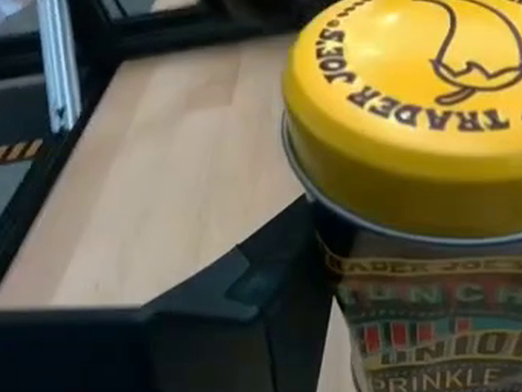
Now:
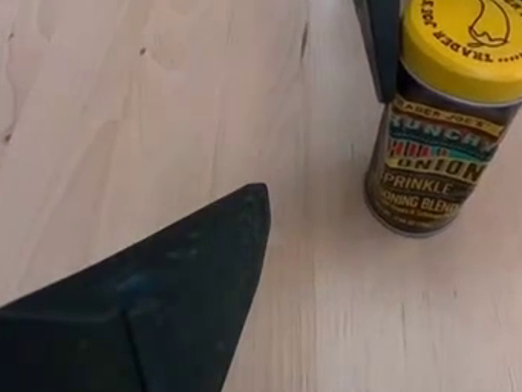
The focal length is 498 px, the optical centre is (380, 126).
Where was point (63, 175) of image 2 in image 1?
out of view
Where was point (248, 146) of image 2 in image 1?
hidden
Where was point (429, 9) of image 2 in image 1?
moved
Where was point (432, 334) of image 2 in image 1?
out of view
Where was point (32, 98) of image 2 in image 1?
hidden
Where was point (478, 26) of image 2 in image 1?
moved
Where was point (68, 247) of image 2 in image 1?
out of view
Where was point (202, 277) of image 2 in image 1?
on the gripper
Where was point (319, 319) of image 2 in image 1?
out of view
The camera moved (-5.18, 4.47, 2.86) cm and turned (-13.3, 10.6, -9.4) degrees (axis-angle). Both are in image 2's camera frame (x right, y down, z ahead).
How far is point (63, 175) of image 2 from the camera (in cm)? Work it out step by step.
Match in image 1: out of view, so can't triangulate
Depth ≈ 22.1 cm
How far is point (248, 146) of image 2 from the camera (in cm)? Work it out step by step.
Match in image 1: hidden, so can't triangulate
Depth ≈ 24.2 cm
